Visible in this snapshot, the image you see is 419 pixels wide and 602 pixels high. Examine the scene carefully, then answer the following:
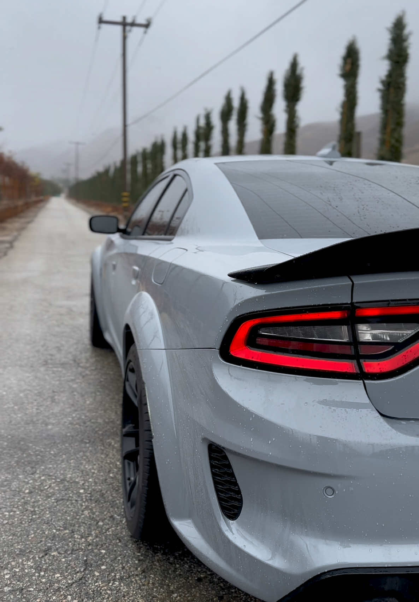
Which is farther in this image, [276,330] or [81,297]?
[81,297]

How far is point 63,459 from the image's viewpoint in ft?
9.70

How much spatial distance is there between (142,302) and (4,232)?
1974 centimetres

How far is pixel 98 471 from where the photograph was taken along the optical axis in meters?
2.86

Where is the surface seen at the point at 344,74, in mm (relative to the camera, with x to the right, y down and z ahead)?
(6050, -10123, 26453)

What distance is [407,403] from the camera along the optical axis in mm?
1308

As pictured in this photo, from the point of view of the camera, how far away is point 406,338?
4.36 ft

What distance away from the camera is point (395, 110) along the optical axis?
23391 millimetres

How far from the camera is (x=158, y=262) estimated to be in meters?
2.34

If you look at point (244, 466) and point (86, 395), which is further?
point (86, 395)

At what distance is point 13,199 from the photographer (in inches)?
1329

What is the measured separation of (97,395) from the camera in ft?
13.0

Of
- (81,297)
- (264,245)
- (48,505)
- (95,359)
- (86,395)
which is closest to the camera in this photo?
(264,245)

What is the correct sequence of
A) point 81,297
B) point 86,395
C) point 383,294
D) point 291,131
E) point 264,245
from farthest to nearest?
point 291,131 → point 81,297 → point 86,395 → point 264,245 → point 383,294

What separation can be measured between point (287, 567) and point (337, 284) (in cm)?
66

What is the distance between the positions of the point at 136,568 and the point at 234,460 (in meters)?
0.90

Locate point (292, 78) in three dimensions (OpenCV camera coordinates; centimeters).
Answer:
(415, -1111, 2948)

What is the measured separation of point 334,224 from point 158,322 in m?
0.71

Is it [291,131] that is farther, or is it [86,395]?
[291,131]

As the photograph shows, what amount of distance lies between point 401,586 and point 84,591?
110 centimetres

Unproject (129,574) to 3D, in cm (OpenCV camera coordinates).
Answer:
(-28, 95, 206)

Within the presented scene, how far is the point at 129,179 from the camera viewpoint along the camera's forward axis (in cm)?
6103

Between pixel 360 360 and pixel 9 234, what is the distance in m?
19.8
